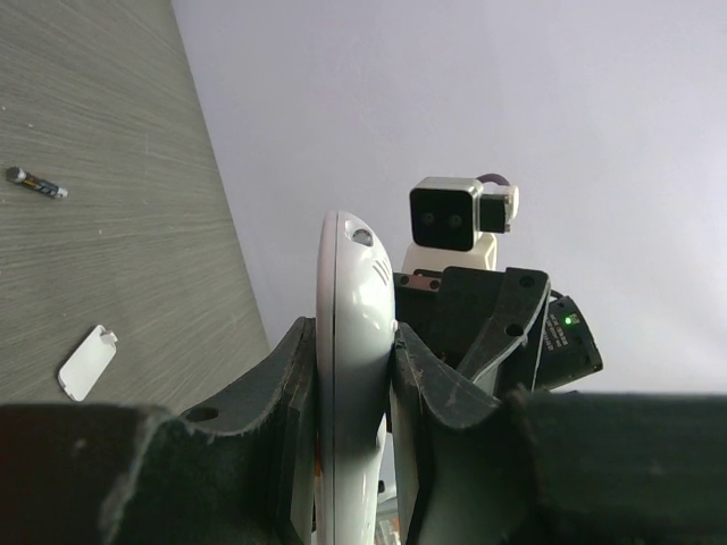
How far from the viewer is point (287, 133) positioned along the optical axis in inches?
29.74

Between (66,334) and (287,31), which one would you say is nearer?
(66,334)

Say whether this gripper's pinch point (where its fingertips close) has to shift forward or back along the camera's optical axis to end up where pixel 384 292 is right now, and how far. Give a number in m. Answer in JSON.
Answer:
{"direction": "back", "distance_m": 0.043}

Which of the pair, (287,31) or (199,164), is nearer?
(199,164)

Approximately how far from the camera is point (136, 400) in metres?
0.36

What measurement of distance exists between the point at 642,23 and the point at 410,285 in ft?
2.50

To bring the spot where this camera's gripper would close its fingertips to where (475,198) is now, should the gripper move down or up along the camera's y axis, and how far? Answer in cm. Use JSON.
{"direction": "up", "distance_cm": 6.4}

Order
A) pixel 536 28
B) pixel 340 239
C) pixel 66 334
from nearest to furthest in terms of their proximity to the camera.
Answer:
pixel 340 239 → pixel 66 334 → pixel 536 28

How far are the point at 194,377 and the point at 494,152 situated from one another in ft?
1.93

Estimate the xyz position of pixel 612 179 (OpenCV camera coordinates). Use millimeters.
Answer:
(430, -165, 766)

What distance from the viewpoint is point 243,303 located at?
69.7 centimetres

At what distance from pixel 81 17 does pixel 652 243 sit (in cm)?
88.0

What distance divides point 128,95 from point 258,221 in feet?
1.04

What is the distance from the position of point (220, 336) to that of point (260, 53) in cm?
48.0

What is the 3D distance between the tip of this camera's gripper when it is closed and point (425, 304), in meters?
0.13

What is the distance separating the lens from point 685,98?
2.451 feet

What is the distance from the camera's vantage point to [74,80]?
38.7cm

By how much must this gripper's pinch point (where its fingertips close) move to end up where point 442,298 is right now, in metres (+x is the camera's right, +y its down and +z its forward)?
(0.048, -0.005, 0.109)

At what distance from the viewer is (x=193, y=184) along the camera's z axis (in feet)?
1.99

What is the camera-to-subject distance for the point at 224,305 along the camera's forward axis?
61.1cm

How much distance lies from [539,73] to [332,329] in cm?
79.2

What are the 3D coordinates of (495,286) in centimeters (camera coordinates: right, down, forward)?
(7.3, 0.7, 24.9)

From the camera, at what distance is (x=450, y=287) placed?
10.20 inches

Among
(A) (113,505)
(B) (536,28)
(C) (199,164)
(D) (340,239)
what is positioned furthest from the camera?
(B) (536,28)

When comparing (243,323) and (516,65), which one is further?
(516,65)

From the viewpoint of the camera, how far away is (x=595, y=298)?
2.598 feet

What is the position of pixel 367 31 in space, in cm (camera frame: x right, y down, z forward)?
(0.5, -40.5, 73.6)
